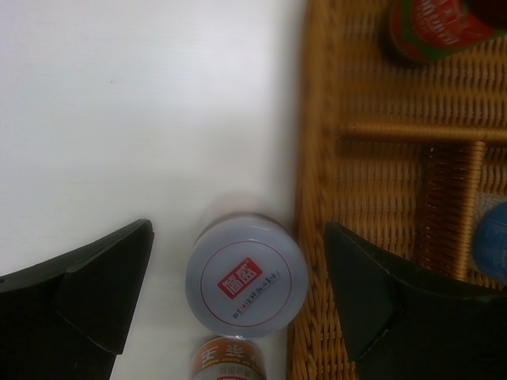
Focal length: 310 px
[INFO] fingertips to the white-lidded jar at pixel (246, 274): 0.9 inches
